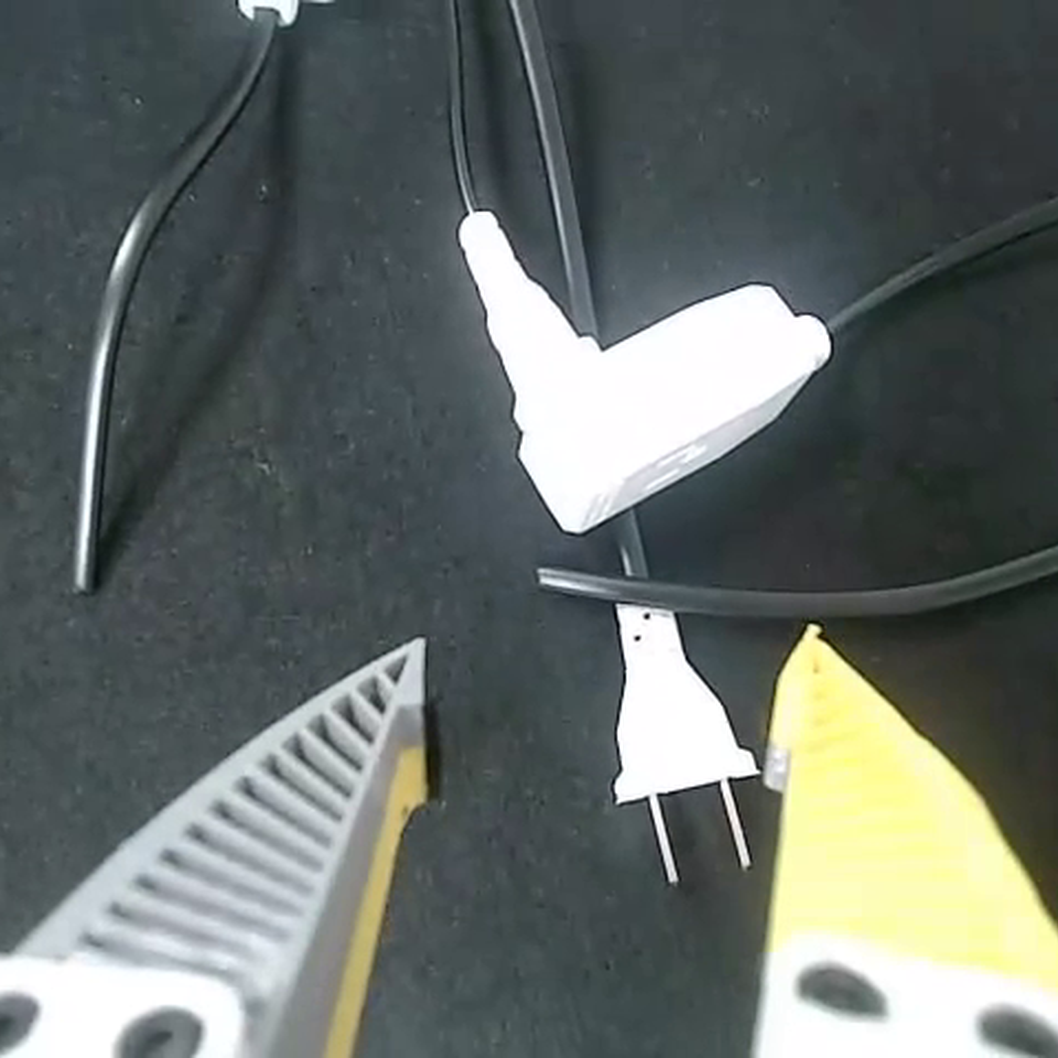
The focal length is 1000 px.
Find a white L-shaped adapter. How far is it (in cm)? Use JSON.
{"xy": [653, 397], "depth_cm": 16.9}
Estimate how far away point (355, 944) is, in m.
0.095
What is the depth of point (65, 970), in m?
0.075
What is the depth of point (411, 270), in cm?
20.4
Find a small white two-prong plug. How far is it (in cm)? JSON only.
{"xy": [684, 739], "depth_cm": 17.8}
